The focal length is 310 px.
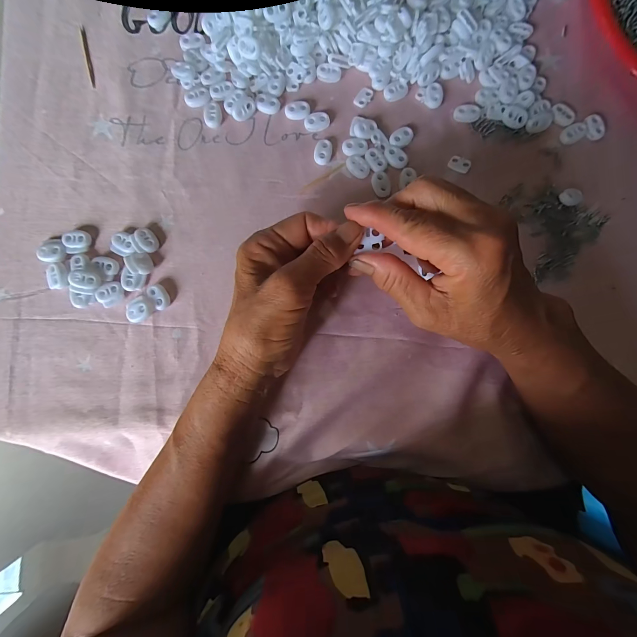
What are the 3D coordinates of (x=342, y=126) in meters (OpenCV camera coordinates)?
(0.022, -0.174, 0.279)

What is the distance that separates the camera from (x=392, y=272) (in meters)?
0.195

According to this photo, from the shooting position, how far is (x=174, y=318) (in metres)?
0.257

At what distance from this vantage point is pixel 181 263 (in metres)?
0.263

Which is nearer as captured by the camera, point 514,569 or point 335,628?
point 335,628

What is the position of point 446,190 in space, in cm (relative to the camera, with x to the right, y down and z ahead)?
(7.4, -7.4, 17.7)

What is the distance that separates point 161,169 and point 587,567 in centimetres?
40.6

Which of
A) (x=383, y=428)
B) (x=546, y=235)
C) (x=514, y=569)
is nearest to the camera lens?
(x=514, y=569)

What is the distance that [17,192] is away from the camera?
10.52 inches

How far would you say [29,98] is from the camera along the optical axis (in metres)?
0.278

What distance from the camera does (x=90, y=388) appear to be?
0.249 m

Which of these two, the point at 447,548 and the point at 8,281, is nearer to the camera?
the point at 447,548

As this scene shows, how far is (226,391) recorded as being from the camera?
0.190 m

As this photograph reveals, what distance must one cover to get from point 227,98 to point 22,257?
0.224 metres

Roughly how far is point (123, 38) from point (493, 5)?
0.338 metres

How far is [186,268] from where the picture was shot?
26.2 cm

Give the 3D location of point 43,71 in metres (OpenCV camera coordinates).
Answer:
(-0.249, -0.224, 0.279)

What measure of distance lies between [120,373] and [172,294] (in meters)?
0.076

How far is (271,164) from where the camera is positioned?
275 millimetres

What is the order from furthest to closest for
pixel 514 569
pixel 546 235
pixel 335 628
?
pixel 546 235, pixel 514 569, pixel 335 628

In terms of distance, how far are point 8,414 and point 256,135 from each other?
0.308 metres

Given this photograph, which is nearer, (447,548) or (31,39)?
(447,548)

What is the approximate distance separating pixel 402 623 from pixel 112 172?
14.67 inches
